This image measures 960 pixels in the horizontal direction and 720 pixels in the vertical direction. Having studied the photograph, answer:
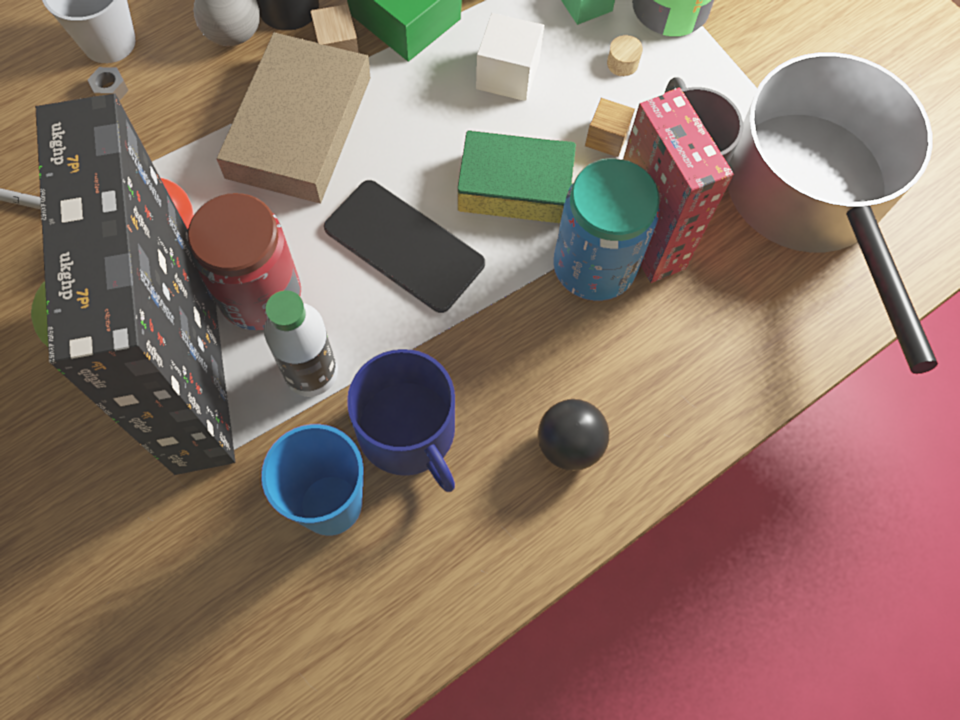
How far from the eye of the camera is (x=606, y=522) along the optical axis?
2.737 ft

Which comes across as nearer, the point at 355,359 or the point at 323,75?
the point at 355,359

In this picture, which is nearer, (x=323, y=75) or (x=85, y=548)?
(x=85, y=548)

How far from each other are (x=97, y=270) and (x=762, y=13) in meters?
0.788

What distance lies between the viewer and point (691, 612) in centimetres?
139.7

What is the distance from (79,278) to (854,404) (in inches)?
50.02

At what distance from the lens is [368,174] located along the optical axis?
3.140 ft

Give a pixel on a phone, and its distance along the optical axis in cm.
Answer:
[405, 245], 91.9 cm

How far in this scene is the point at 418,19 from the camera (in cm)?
96.5

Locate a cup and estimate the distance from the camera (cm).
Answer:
(315, 478), 83.1 cm

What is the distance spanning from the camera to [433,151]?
0.969 metres

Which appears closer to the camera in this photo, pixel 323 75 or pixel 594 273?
pixel 594 273

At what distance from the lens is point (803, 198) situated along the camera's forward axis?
2.816ft

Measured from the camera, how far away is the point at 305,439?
0.757 metres

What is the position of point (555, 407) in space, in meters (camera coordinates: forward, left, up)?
(0.819, -0.066, -0.041)

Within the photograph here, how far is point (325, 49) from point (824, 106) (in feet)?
1.706

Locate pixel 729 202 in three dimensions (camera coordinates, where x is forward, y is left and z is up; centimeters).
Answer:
(95.7, -25.4, 16.1)

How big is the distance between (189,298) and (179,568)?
0.768ft

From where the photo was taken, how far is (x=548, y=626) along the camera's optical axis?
1384mm
